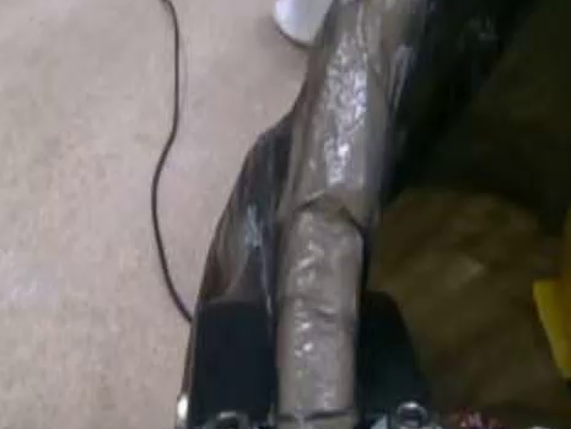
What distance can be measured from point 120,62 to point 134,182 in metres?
0.254

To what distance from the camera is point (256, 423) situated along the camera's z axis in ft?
0.352

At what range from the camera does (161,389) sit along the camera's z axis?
0.658 meters

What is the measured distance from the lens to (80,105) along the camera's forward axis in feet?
3.212

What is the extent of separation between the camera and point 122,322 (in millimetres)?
715

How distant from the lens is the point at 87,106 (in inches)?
38.27

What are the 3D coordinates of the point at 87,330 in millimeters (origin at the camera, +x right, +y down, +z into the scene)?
(-242, 106, 715)

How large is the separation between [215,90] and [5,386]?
467 millimetres

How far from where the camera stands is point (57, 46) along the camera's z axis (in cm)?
108.5

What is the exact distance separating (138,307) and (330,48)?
63.4cm

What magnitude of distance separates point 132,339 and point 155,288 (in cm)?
6.4

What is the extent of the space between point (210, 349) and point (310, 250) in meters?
0.027

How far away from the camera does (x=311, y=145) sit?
0.412 feet

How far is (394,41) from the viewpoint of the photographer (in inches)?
5.25

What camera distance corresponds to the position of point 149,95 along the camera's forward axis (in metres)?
0.972

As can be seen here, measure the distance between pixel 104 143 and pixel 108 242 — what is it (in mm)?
169

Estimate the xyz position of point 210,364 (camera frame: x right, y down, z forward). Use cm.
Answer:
(-1.5, 2.3, 12.0)

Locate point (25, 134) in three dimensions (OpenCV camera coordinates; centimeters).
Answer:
(-42.0, -9.7, 94.6)
